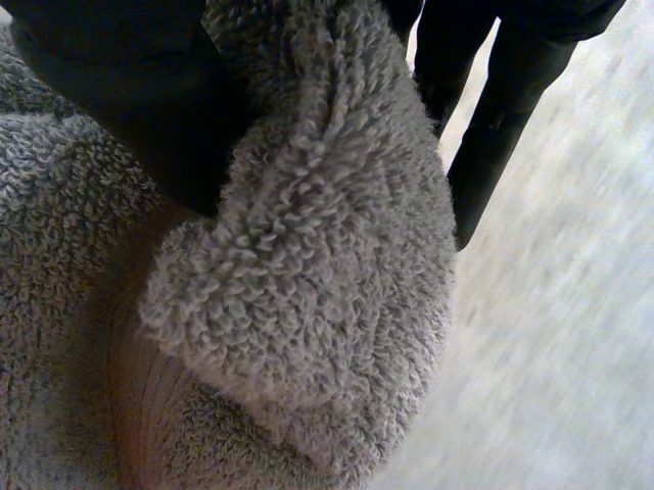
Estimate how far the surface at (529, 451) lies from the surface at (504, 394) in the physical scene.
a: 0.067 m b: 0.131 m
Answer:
a
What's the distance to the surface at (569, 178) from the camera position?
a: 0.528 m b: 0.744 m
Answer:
a
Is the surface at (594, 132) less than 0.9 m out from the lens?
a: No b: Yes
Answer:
b
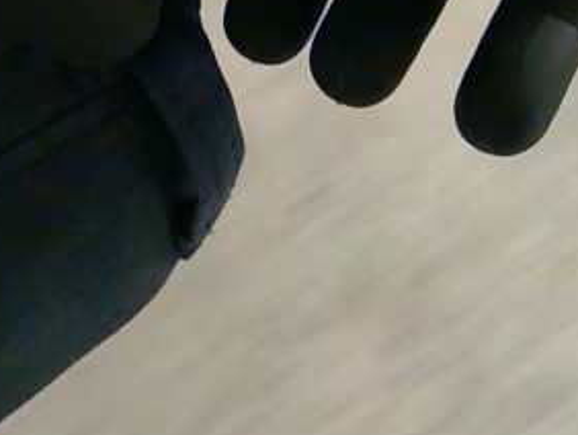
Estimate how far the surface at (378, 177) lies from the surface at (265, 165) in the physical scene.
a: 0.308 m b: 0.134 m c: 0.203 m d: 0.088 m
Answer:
d
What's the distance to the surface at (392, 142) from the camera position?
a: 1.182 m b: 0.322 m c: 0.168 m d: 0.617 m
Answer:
d
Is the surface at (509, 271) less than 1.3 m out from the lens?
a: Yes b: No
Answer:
a
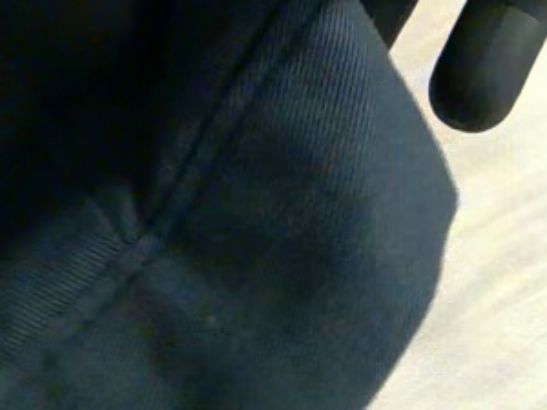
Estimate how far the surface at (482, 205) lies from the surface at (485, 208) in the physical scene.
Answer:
0.004 m
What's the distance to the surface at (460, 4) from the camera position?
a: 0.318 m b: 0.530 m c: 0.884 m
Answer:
b
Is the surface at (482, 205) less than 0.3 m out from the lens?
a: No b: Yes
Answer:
a
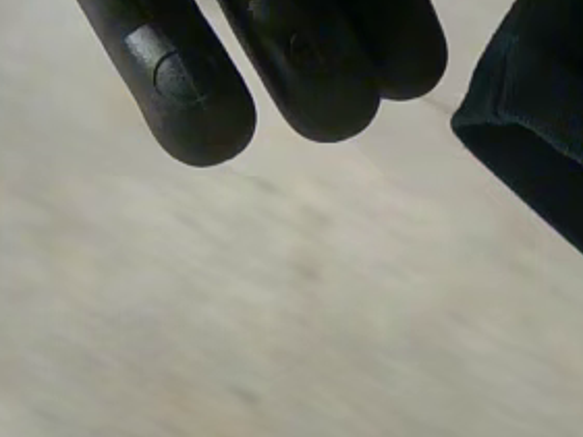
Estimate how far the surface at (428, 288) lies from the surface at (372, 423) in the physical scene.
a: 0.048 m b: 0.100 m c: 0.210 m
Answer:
b
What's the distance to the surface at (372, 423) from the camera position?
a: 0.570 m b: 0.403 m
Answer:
a
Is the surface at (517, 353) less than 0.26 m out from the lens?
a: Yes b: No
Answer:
b
